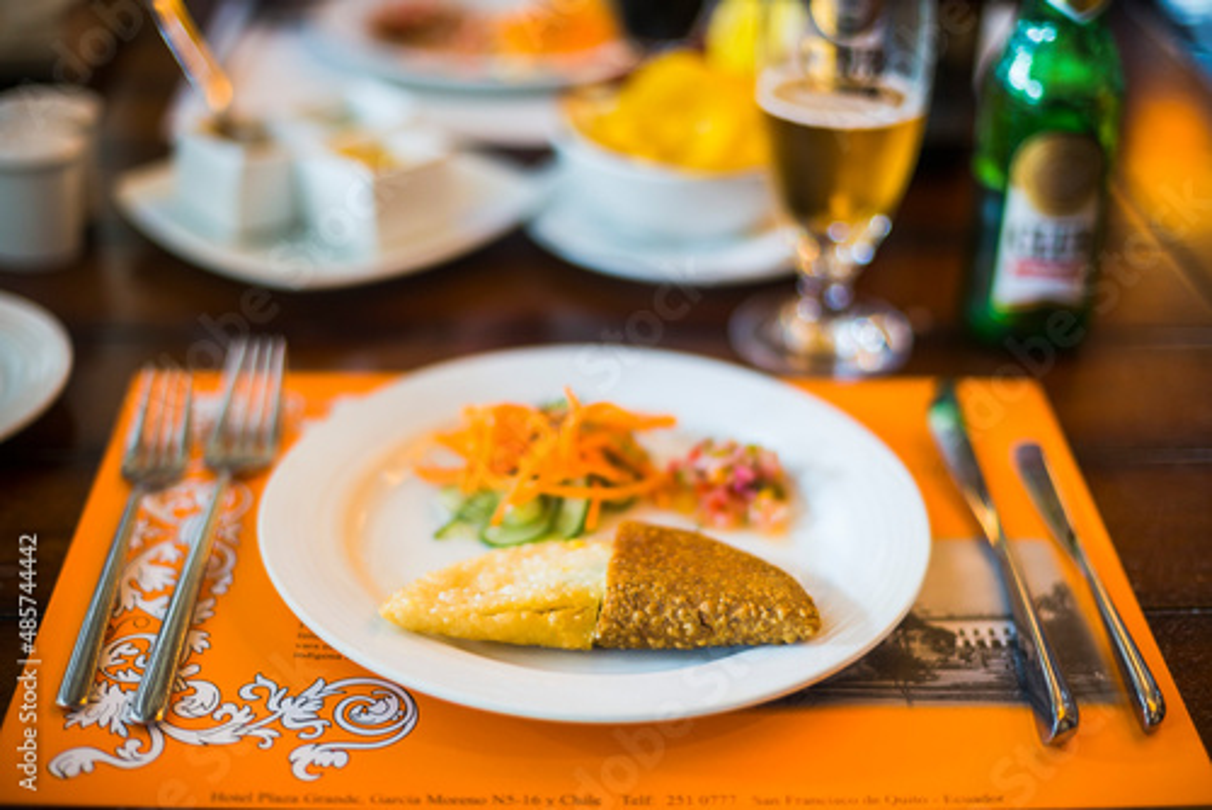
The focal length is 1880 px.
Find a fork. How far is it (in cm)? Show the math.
Location: (226, 459)
Endpoints: (144, 721), (275, 338)
Apparent span = √((275 − 144)² + (721 − 338)²) = 405 px
Real span ≈ 18.5 cm
Distance = focal length × real span / apparent span = 1880 × 18.5 / 405 = 85.9 cm
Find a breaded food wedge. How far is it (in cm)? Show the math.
Location: (614, 595)
Endpoints: (381, 609), (808, 595)
Apparent span = √((808 − 381)² + (609 − 595)²) = 427 px
Real span ≈ 16.3 cm
Distance = focal length × real span / apparent span = 1880 × 16.3 / 427 = 71.8 cm
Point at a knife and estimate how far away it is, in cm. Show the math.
Location: (1012, 580)
Endpoints: (939, 386), (1065, 736)
Apparent span = √((1065 − 939)² + (736 − 386)²) = 372 px
Real span ≈ 14.4 cm
Distance = focal length × real span / apparent span = 1880 × 14.4 / 372 = 72.8 cm
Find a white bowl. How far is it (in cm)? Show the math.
Location: (660, 192)
Endpoints: (561, 173), (764, 217)
Apparent span = √((764 − 561)² + (217 − 173)²) = 208 px
Real span ≈ 11.3 cm
Distance = focal length × real span / apparent span = 1880 × 11.3 / 208 = 102.1 cm
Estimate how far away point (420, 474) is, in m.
0.810
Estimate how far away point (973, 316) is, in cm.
95.2
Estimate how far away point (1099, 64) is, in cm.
86.9
